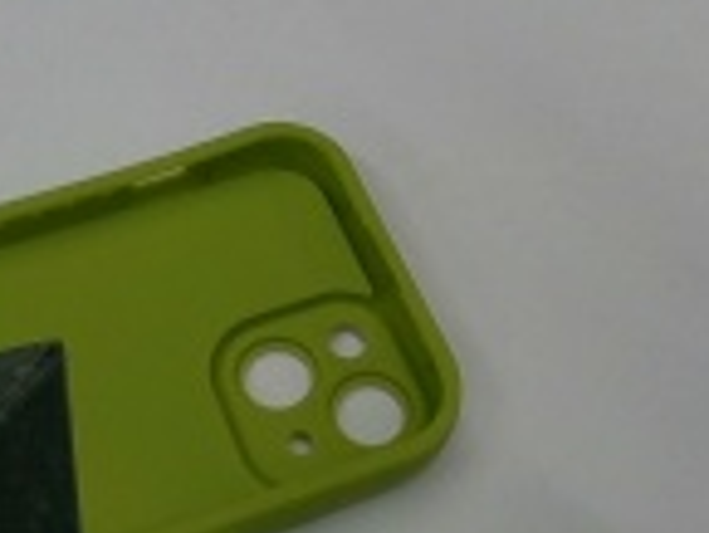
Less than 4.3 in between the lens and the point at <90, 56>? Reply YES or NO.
NO.
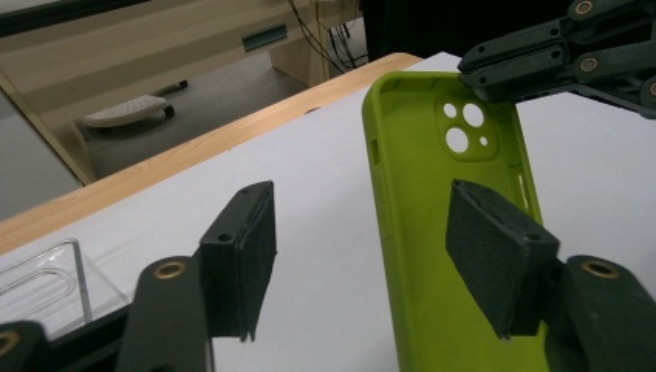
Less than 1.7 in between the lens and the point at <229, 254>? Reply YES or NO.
NO.
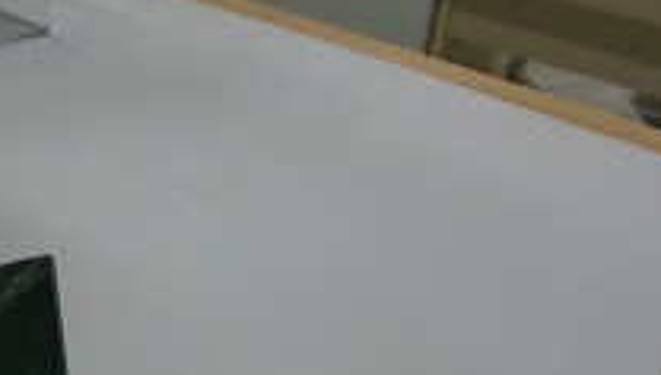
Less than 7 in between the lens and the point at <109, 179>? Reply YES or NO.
NO.
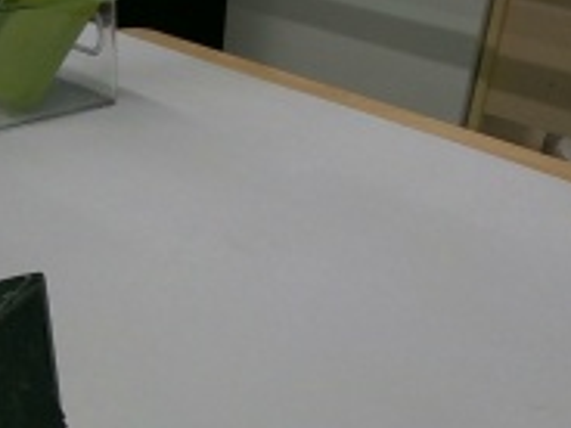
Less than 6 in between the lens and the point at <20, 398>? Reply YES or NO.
YES.
